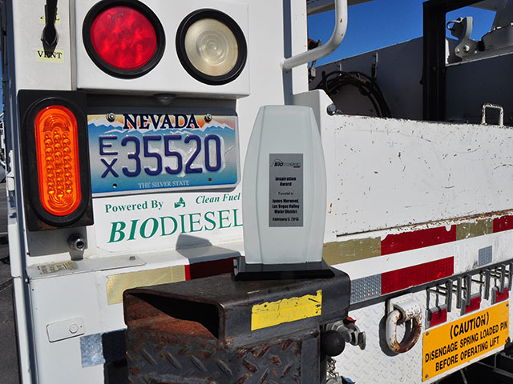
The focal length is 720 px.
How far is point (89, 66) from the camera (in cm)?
131.2
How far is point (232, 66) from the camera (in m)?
1.438
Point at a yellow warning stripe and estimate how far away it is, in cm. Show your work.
Position in the image: (286, 310)
Endpoints: (251, 319), (321, 302)
Size in the image = √((321 − 251)² + (319 − 302)²) = 72 px
True size ≈ 12.3 cm
Distance from the camera = focal length × true size / size in the image = 720 × 12.3 / 72 = 123.0 cm
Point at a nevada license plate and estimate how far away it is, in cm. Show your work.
Position in the image: (161, 152)
Endpoints: (89, 154), (238, 150)
Size in the image = √((238 − 89)² + (154 − 150)²) = 149 px
True size ≈ 29.4 cm
Distance from the camera = focal length × true size / size in the image = 720 × 29.4 / 149 = 142.1 cm
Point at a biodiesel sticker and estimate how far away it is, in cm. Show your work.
Position in the image: (167, 220)
Endpoints: (94, 225), (240, 215)
Size in the image = √((240 − 94)² + (225 − 215)²) = 146 px
True size ≈ 29.4 cm
Distance from the camera = focal length × true size / size in the image = 720 × 29.4 / 146 = 145.0 cm
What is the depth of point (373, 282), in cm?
162.9
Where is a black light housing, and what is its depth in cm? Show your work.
Position in the image: (32, 160)
Endpoints: (48, 91), (58, 227)
Size in the image = √((58 − 48)² + (227 − 91)²) = 136 px
True size ≈ 24.4 cm
Distance from the camera = focal length × true size / size in the image = 720 × 24.4 / 136 = 129.2 cm
